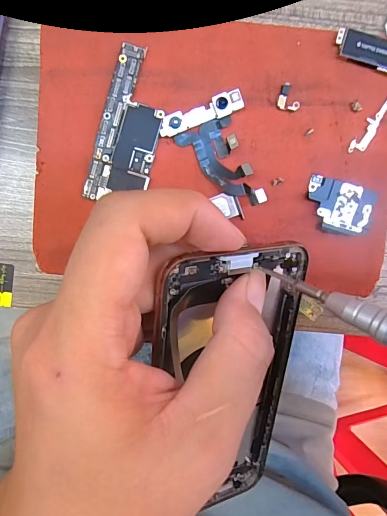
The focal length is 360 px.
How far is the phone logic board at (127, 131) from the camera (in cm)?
15.3
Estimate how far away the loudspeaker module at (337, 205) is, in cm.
16.0
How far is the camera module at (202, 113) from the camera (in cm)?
15.2
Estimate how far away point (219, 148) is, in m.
0.151
